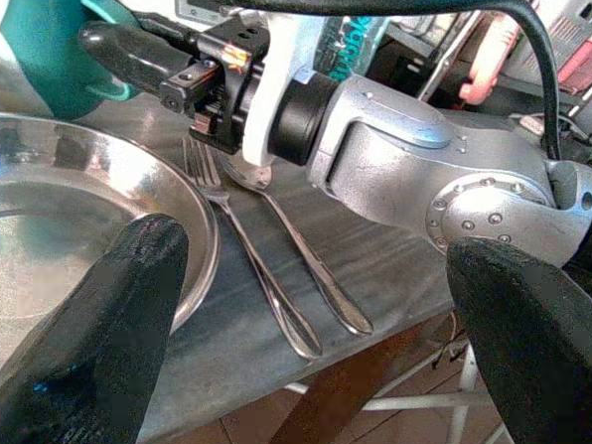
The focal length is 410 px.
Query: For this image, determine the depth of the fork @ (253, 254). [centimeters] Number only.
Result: 24.0
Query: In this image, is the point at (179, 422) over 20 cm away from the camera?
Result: no
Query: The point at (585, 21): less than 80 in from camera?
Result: yes
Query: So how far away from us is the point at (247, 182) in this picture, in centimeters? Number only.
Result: 29.3
